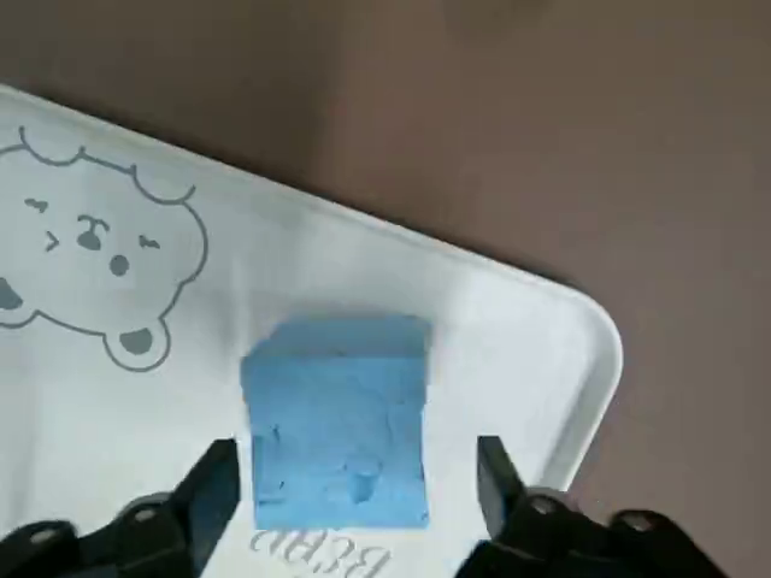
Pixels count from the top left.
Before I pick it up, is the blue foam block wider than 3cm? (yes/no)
Yes.
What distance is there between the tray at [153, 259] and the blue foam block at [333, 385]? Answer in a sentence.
The distance from the tray at [153, 259] to the blue foam block at [333, 385] is 10.8cm.
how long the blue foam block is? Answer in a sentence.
From one end to the other, the blue foam block is roughly 7.8cm.
